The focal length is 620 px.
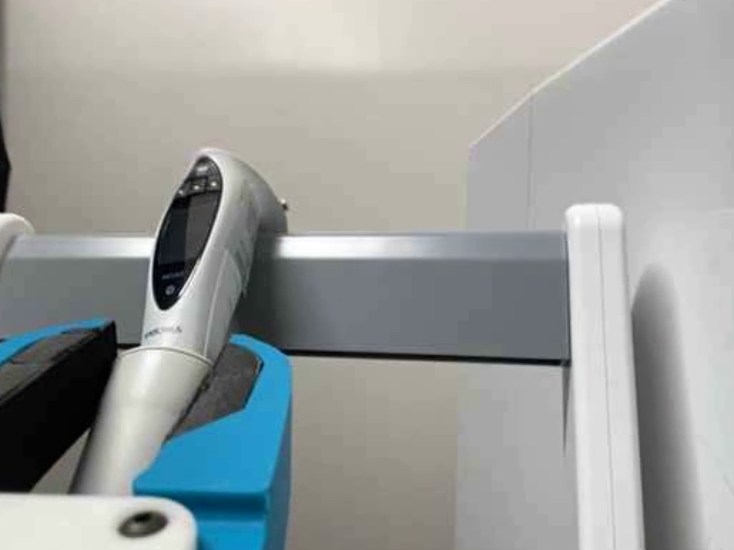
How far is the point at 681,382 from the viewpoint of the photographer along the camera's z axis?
0.232 m

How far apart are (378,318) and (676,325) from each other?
0.110 m

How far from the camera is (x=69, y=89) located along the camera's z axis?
105.5 cm

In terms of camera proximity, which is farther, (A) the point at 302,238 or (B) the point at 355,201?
(B) the point at 355,201

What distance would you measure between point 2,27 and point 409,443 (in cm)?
97.9

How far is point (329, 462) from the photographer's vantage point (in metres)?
0.911

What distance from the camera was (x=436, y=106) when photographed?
3.128ft

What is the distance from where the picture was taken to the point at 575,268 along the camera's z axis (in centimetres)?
23.0

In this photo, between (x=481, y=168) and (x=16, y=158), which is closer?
(x=481, y=168)

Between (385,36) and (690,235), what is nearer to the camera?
(690,235)

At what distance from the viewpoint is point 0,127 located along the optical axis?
1.032m

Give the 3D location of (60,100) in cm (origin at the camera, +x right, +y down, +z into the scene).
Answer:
(-51.9, -29.5, 105.7)

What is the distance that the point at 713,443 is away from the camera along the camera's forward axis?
0.703 feet

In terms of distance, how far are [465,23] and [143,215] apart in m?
0.591

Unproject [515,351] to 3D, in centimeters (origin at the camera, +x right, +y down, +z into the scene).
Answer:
(5.4, 2.8, 23.0)

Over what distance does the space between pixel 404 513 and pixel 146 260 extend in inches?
28.59

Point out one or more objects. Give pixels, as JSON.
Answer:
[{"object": "pipette", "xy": [180, 314]}]

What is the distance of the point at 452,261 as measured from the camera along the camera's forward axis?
0.241 metres
